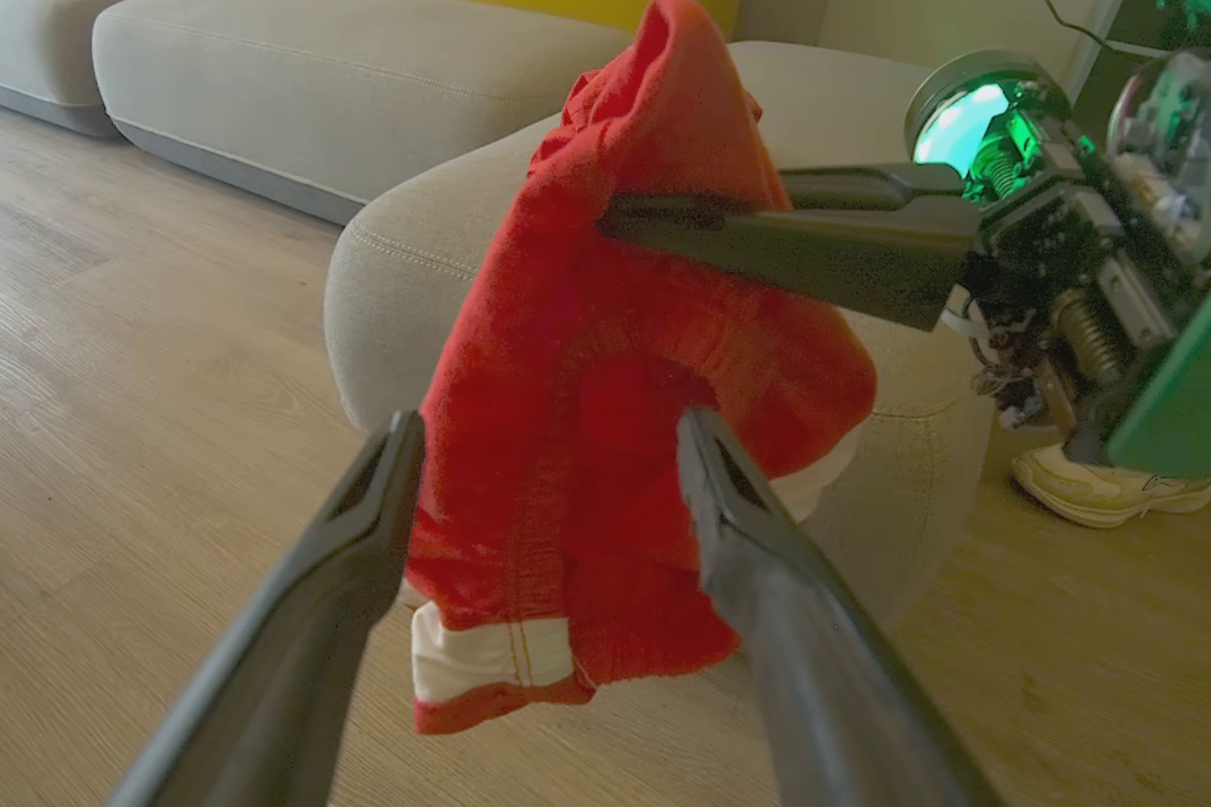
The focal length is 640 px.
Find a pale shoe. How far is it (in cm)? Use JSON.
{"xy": [1103, 492], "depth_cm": 74.2}
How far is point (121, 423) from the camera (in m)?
0.819
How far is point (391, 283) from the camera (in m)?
0.551
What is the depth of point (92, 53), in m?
1.335
